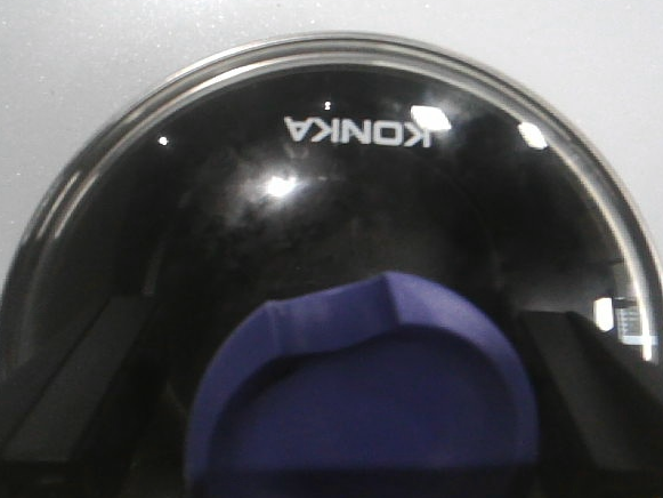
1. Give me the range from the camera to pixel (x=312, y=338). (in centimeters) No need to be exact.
Pixel (x=312, y=338) sits about 10 cm away.
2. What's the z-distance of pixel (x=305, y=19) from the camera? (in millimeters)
224 mm from the camera.
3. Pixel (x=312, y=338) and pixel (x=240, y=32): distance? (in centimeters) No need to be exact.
17 cm or so.
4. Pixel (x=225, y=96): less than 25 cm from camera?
yes
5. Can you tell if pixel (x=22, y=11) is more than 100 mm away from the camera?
yes
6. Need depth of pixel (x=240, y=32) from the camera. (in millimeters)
I'd say 223 mm.
